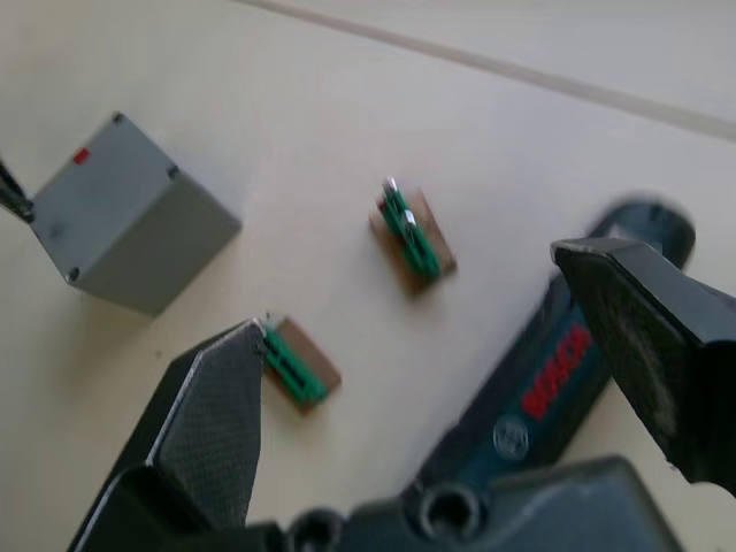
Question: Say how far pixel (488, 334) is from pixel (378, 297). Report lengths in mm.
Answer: 52

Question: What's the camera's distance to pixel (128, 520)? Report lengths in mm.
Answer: 60

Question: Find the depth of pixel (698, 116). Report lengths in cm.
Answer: 18.4

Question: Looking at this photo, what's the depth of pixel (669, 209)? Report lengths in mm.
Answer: 168

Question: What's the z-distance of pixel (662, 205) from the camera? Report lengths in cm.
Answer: 16.9

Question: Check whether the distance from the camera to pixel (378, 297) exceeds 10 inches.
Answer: No.

